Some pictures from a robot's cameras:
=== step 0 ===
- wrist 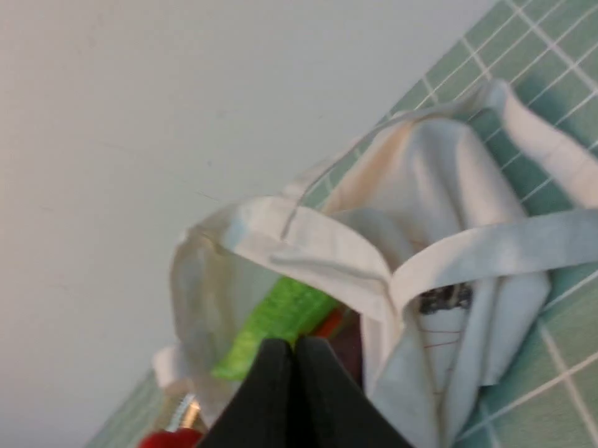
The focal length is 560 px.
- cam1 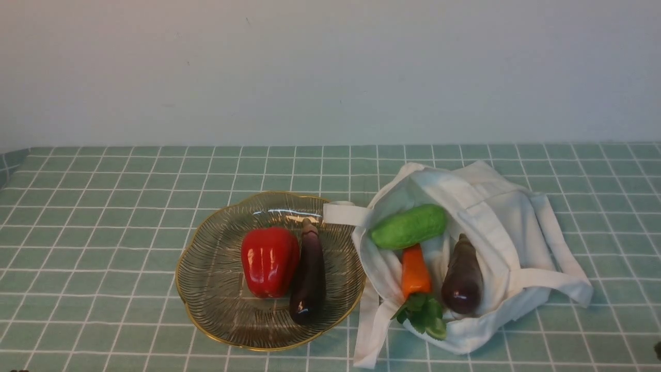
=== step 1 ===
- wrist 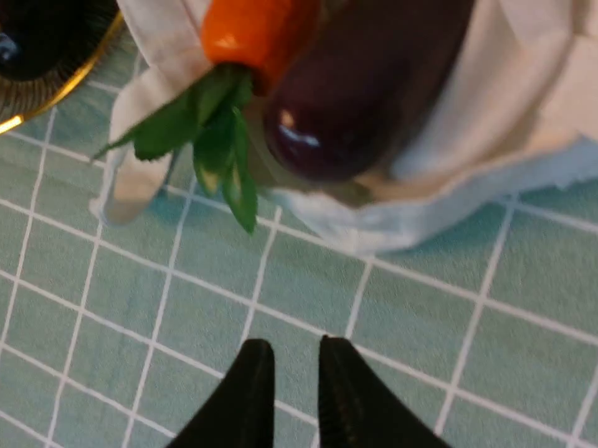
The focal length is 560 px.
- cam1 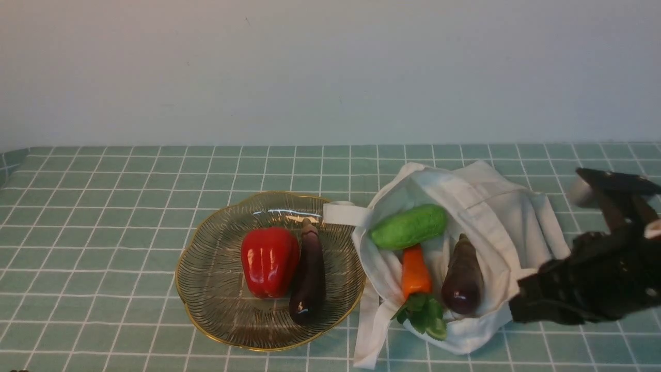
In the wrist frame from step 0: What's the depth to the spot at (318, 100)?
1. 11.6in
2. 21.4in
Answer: 2. 21.4in
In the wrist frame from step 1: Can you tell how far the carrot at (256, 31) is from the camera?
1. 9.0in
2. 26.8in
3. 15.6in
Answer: 1. 9.0in
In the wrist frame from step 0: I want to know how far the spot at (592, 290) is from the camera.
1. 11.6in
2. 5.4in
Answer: 1. 11.6in
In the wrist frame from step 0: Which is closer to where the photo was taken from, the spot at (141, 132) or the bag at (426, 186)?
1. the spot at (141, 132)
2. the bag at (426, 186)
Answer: 2. the bag at (426, 186)
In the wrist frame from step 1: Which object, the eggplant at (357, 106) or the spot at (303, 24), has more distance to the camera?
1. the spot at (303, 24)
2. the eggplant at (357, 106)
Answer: 1. the spot at (303, 24)
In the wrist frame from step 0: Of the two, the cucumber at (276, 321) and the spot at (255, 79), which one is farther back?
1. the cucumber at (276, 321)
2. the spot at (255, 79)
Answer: 2. the spot at (255, 79)
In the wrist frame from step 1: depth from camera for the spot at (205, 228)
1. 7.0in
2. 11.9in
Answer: 2. 11.9in
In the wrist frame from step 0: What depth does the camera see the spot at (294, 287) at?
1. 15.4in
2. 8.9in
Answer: 1. 15.4in
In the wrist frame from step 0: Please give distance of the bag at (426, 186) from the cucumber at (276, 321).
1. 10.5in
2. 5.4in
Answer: 2. 5.4in
